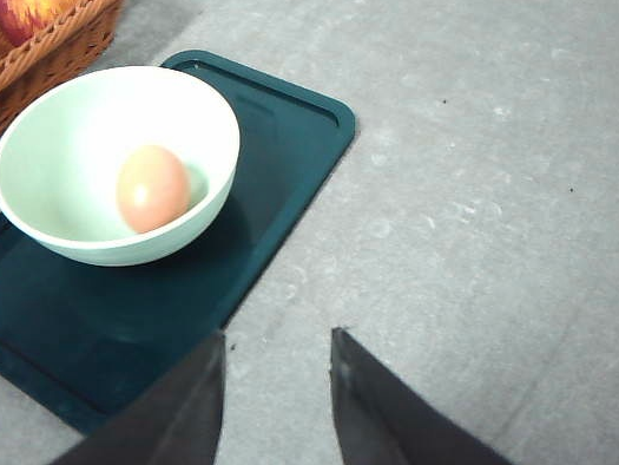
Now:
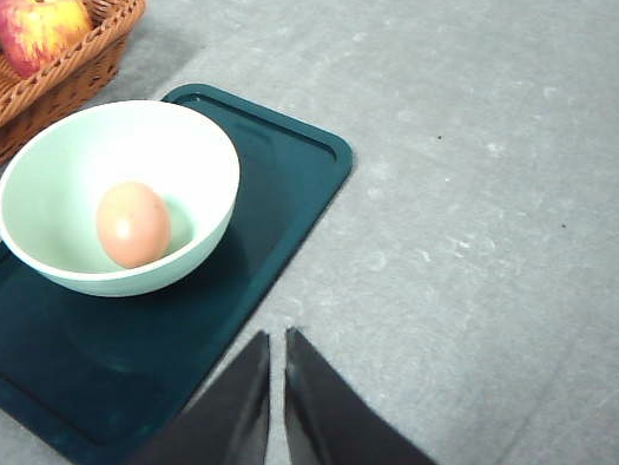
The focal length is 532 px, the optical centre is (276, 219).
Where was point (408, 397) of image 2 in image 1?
[414, 362]
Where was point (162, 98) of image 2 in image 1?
[159, 65]
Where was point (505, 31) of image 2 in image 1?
out of view
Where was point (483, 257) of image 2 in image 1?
[490, 223]
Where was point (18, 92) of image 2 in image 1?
[11, 60]
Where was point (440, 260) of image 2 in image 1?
[445, 226]
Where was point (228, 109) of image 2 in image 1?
[227, 75]
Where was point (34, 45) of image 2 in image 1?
[27, 11]
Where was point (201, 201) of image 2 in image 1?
[201, 169]
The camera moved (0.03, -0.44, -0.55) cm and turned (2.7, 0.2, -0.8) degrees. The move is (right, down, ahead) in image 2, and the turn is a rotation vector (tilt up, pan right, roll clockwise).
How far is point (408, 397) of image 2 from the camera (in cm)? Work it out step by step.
In image 1: (414, 362)
Lens distortion: small
Corrected for the turn = (414, 362) rotated by (-2.7, -0.2, 0.8) degrees = (412, 391)
Shift in y = 391 - 397 = -6 px, too small to triangulate
Estimated depth: about 28.7 cm
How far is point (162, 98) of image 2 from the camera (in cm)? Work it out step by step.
In image 1: (159, 65)
Lens distortion: small
Corrected for the turn = (159, 65) rotated by (-2.7, -0.2, 0.8) degrees = (160, 90)
Shift in y = 90 - 98 = -8 px, too small to triangulate
Estimated depth: about 43.8 cm
